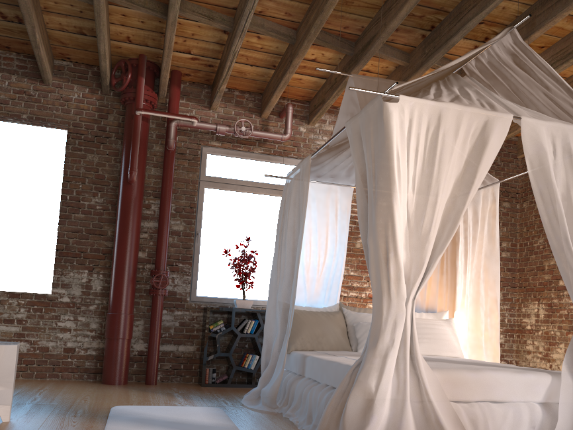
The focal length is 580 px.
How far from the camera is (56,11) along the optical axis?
5.59 metres

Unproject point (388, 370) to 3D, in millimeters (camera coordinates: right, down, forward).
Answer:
(566, 857, 3151)

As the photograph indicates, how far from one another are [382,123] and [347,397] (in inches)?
63.5

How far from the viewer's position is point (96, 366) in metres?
6.08

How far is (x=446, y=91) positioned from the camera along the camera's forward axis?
407 centimetres

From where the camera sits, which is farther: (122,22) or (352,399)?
(122,22)

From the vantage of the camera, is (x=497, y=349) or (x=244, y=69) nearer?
(x=497, y=349)

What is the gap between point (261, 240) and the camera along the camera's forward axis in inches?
270

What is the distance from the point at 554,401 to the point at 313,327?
83.6 inches

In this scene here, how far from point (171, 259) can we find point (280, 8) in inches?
112

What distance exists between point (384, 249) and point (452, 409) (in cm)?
102

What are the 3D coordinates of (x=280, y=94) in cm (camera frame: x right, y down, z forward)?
(-6, -127, 635)

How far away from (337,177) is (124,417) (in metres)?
2.91

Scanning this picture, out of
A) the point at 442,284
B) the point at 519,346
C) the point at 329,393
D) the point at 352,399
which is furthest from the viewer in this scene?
the point at 519,346

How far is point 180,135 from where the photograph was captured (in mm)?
6710

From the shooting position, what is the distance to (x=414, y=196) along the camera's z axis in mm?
3467

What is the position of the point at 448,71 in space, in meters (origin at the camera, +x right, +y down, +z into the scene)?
(1.09, -0.96, 4.01)

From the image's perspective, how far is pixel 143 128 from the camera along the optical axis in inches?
249

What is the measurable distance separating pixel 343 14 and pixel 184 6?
139cm

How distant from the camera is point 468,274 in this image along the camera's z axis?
568 centimetres

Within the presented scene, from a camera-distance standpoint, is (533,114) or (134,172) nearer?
(533,114)

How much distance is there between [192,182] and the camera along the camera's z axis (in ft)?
21.8

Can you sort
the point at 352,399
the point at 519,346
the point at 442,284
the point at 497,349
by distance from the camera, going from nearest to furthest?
the point at 352,399, the point at 497,349, the point at 442,284, the point at 519,346
